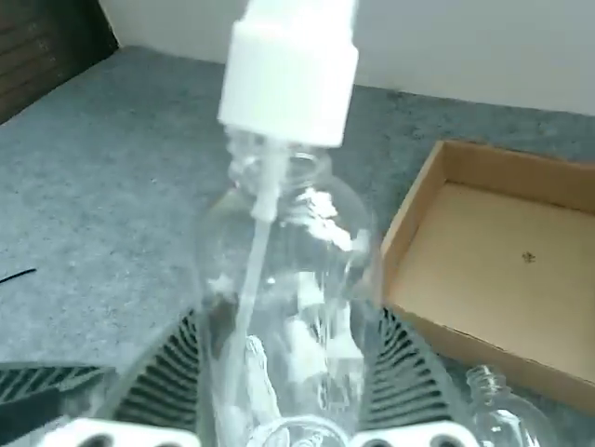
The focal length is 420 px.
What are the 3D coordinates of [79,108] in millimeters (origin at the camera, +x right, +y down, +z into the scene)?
(-298, -150, 547)

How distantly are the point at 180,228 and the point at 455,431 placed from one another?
1.067 ft

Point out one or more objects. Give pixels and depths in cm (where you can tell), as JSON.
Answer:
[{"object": "shallow brown cardboard box", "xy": [408, 223], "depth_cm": 29.3}, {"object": "clear plastic bottle", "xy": [297, 279]}]

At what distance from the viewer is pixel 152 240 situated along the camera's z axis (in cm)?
36.2

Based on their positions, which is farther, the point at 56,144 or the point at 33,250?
the point at 56,144

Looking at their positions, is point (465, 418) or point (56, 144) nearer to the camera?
point (465, 418)

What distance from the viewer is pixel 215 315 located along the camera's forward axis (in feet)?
0.342

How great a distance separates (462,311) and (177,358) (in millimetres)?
219

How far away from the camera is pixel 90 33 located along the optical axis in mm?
628

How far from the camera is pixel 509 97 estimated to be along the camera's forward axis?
1.308 ft

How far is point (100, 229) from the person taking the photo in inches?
15.06

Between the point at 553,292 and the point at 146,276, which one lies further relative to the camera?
the point at 146,276

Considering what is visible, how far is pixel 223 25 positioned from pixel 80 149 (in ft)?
0.750

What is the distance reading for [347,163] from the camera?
388 millimetres

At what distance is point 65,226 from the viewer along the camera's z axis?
1.293 feet

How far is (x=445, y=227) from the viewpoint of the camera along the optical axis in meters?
0.316

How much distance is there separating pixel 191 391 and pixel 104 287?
285mm

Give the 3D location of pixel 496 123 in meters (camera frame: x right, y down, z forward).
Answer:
(0.175, -0.093, 0.390)
